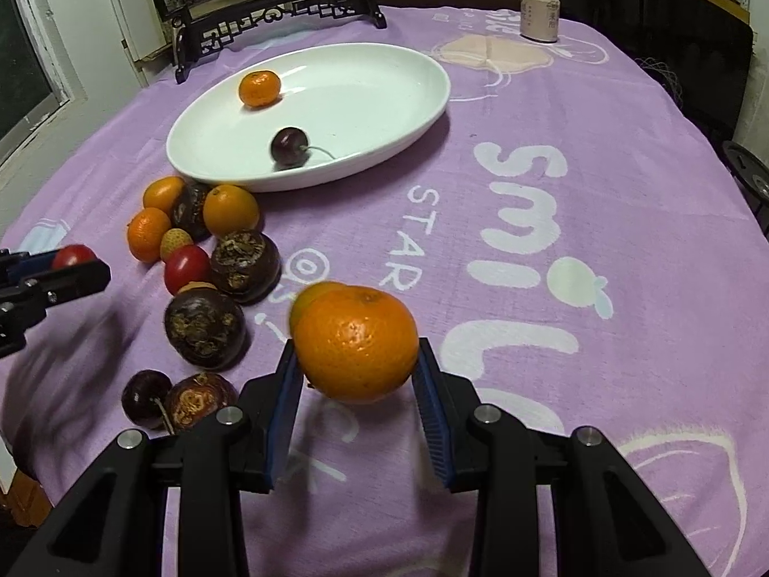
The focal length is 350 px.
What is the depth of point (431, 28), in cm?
47.9
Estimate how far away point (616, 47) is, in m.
0.40
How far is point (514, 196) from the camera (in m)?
0.21
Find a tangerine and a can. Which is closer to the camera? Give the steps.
Tangerine: pixel (357, 345), depth: about 9.9 cm
Can: pixel (540, 15), depth: about 38.7 cm
Comparison: 9.9 < 38.7
Answer: tangerine
